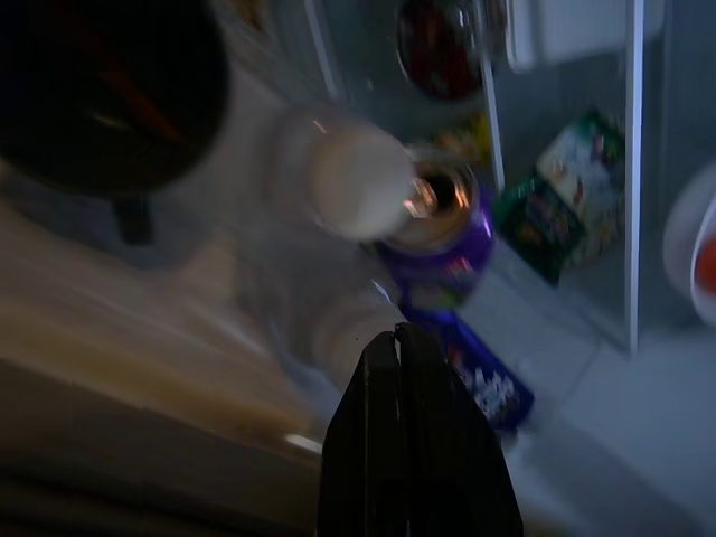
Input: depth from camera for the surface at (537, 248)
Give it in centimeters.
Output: Roughly 48.8 cm
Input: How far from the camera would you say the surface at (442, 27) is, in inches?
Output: Roughly 21.6 in
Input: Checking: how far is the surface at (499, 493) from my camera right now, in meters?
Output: Roughly 0.066 m
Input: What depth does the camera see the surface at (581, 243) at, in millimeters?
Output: Roughly 478 mm
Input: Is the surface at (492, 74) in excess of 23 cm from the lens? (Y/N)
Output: Y
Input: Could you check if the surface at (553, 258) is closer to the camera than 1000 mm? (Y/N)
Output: Y
